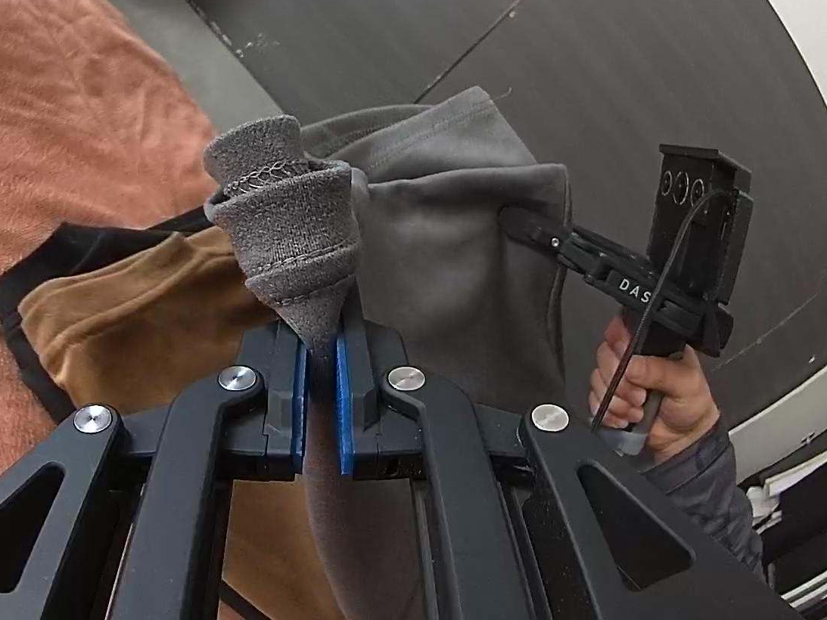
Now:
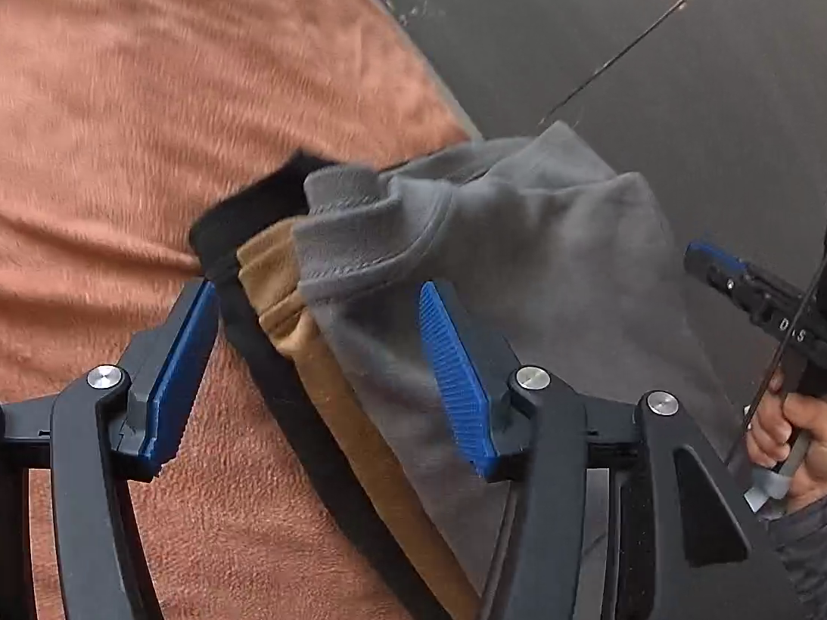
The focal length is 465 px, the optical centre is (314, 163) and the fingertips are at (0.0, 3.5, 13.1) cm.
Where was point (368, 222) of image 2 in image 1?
[118, 272]
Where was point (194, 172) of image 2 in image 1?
out of view
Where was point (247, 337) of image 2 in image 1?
[34, 376]
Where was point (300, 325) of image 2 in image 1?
[66, 361]
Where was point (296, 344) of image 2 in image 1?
[65, 376]
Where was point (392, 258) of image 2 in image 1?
[134, 298]
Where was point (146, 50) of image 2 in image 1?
out of view
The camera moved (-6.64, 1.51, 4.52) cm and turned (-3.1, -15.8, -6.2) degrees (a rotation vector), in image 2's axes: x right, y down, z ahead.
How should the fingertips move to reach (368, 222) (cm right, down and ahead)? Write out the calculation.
In image 1: (118, 272)
Lens distortion: too large to triangulate
Depth by eye ≈ 15.5 cm
Right of the camera = (x − centre x) × depth / focal length = (368 − 314) × 15.5 / 465 = 1.8 cm
Down from the camera = (y − centre y) × depth / focal length = (222 − 163) × 15.5 / 465 = 2.0 cm
Offset = (right, down, depth) − fingertips = (1.8, 2.0, 15.5) − (0.0, 3.5, 13.1) = (1.8, -1.5, 2.4) cm
If I closed now, would that point be between the fingertips? no
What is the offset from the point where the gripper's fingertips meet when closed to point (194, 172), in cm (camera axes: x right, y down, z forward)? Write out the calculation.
In image 1: out of view, so can't triangulate
Depth by eye ≈ 22.5 cm
Right of the camera = (x − centre x) × depth / focal length = (194 − 314) × 22.5 / 465 = -5.8 cm
Down from the camera = (y − centre y) × depth / focal length = (172 − 163) × 22.5 / 465 = 0.4 cm
Offset = (right, down, depth) − fingertips = (-5.8, 0.4, 22.5) − (0.0, 3.5, 13.1) = (-5.8, -3.1, 9.4) cm
If I closed now, would that point be between the fingertips? no
